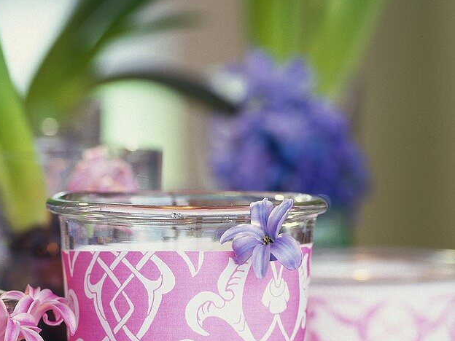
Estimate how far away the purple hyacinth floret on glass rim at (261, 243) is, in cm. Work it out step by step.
Endpoints: (220, 242), (298, 242)
Actual span ≈ 2.7 cm
Span in the image = 298 - 220 = 78 px
Focal length ≈ 2630 px
Distance from the camera = focal length × actual span / span in the image = 2630 × 2.7 / 78 = 91.0 cm
